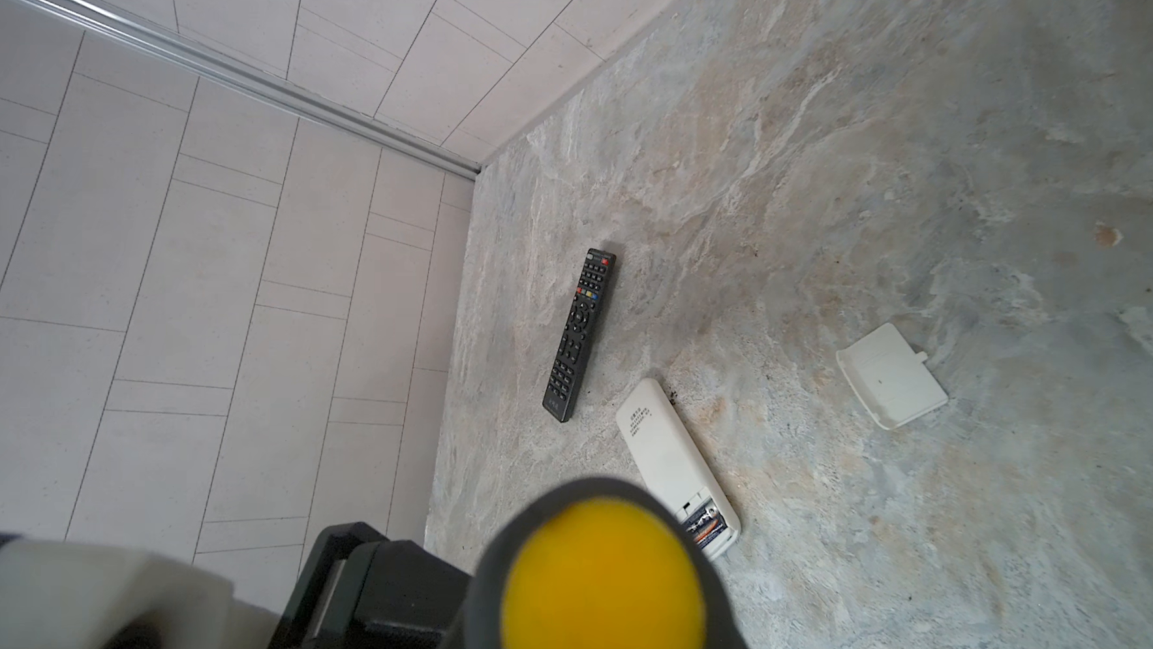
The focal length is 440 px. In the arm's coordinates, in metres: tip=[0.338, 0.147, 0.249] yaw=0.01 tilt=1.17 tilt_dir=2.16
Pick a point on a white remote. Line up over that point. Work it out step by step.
White remote: at (667, 452)
Where the gripper would land: (934, 521)
Error right in the picture ≈ -0.161 m
Error up in the picture ≈ 0.044 m
Picture right, in the arm's axes = (cos(yaw), sin(yaw)) = (cos(0.01), sin(0.01)) = (1.000, 0.010)
Picture up, in the arm's axes = (-sin(yaw), cos(yaw)) = (-0.010, 1.000)
Move = error right · picture right + error up · picture up = -0.161 · (1.000, 0.010) + 0.044 · (-0.010, 1.000) = (-0.161, 0.042) m
New position = tip + move = (0.338, 0.147) + (-0.161, 0.042) = (0.177, 0.189) m
Length of the move = √((-0.161)² + 0.042²) = 0.166 m
Lined up before moving (within 0.02 m)? 0.166 ≥ 0.02, so no
